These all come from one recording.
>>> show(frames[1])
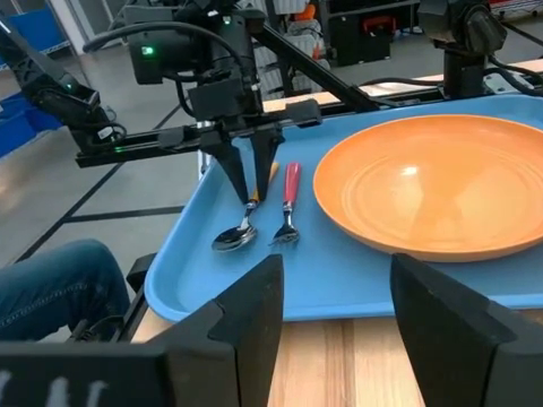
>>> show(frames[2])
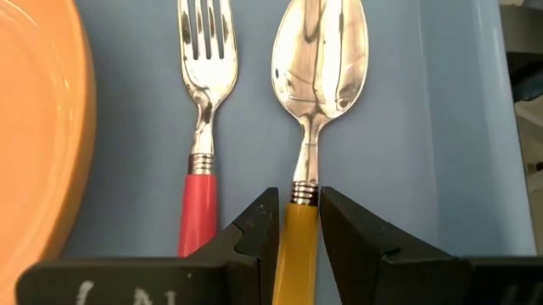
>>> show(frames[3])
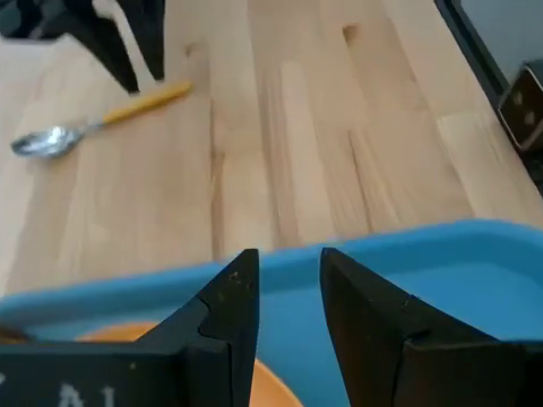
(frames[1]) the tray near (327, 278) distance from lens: 307 millimetres
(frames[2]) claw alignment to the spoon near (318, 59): 9 millimetres to the right; 54 millimetres up
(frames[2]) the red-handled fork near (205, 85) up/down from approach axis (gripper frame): 42 millimetres up
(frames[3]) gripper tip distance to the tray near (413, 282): 159 millimetres
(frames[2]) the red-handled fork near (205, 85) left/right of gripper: left
